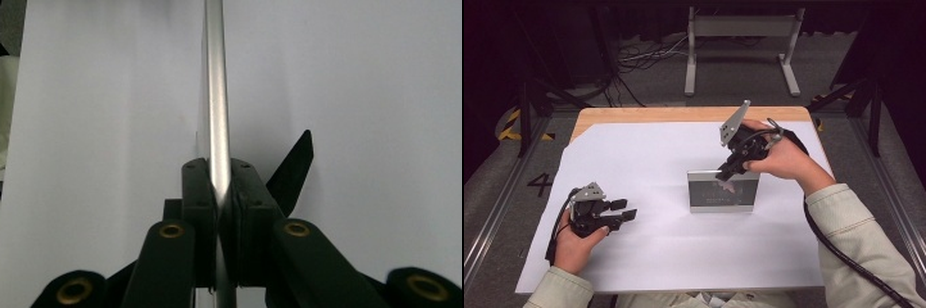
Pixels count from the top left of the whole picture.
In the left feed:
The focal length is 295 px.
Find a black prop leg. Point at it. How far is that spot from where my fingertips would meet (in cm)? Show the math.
Where the fingertips would meet: at (213, 178), depth ~ 11.2 cm
Black prop leg: at (294, 168), depth ~ 24.1 cm
Ahead = object depth - fingertip depth = 24.1 - 11.2 = 12.9 cm
Right of the fingertips ~ 7.8 cm
Down from the fingertips ~ -0.1 cm
Straight-line distance = sqrt(ahead**2 + right**2 + down**2) = sqrt(12.9**2 + 7.8**2 + (-0.1)**2) = 15.1 cm
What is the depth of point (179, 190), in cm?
24.9
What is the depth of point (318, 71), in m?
0.26
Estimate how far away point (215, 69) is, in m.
0.10
